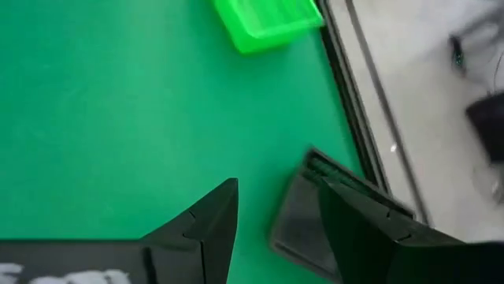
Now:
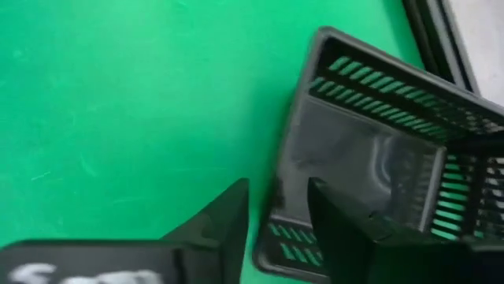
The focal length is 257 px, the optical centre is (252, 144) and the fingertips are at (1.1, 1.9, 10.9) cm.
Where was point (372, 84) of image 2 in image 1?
[335, 176]
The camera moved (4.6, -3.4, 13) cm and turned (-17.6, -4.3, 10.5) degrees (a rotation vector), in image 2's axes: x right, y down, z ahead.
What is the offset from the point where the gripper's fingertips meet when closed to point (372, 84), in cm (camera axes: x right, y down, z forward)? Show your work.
In image 1: (335, 176)
Lens distortion: small, but the shift is too small to rely on once the turn is undone
Depth ≈ 12.4 cm
Right of the camera = (x − centre x) × depth ÷ focal length = (372 − 252) × 12.4 ÷ 257 = 5.8 cm
Down from the camera = (y − centre y) × depth ÷ focal length = (84 − 144) × 12.4 ÷ 257 = -2.9 cm
Offset = (right, down, depth) − fingertips = (5.8, -2.9, 12.4) − (1.1, 1.9, 10.9) = (4.7, -4.8, 1.5) cm
If I closed now, would that point be between the fingertips? no
